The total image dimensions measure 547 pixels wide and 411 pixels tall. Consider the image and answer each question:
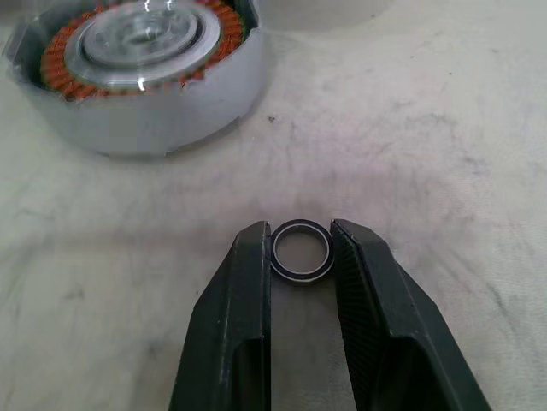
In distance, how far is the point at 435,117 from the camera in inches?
5.17

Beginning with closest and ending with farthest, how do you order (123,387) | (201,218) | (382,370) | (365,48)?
(382,370), (123,387), (201,218), (365,48)

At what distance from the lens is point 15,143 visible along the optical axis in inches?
4.99

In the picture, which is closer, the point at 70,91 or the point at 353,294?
the point at 353,294

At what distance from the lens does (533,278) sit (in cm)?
9.5

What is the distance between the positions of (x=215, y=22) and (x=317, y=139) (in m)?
0.06

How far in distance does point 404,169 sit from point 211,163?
2.68 inches

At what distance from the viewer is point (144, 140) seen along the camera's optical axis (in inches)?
4.50

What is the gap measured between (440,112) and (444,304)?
78 mm

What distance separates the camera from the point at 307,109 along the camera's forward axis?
0.13 meters

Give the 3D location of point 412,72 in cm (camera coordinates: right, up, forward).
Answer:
(6.2, 5.8, 14.6)

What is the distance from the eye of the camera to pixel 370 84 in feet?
0.47

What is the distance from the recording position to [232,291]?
0.218ft

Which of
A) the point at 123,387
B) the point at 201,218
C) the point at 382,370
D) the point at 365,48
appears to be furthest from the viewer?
the point at 365,48

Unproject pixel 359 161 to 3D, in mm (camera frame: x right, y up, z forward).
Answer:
(32, 16, 120)

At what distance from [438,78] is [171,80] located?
0.364 ft

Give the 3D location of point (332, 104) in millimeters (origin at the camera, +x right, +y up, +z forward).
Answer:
(25, 41, 136)

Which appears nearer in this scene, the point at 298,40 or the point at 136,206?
the point at 136,206

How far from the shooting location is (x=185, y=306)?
92 mm

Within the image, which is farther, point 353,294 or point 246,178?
point 246,178

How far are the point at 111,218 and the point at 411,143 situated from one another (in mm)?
108

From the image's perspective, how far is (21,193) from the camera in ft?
0.37

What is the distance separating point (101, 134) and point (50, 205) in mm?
29
